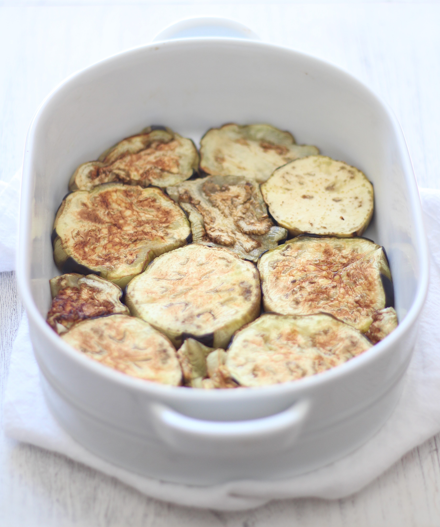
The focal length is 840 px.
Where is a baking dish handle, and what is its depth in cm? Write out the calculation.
Pixel: (229, 431)
Edges: (156, 431), (299, 431)
Apparent size = 299 − 156 = 143 px
Physical size ≈ 6.3 cm
Distance from the camera = focal length × physical size ÷ apparent size = 840 × 6.3 ÷ 143 = 37.0 cm
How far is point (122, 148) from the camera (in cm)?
56.9
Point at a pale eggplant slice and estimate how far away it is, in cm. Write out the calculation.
Pixel: (291, 348)
Edges: (226, 359), (364, 336)
Apparent size = √((364 − 226)² + (359 − 336)²) = 140 px
Physical size ≈ 7.2 cm
Distance from the camera = focal length × physical size ÷ apparent size = 840 × 7.2 ÷ 140 = 43.2 cm
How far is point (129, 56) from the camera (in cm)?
54.4
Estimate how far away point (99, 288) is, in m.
0.472
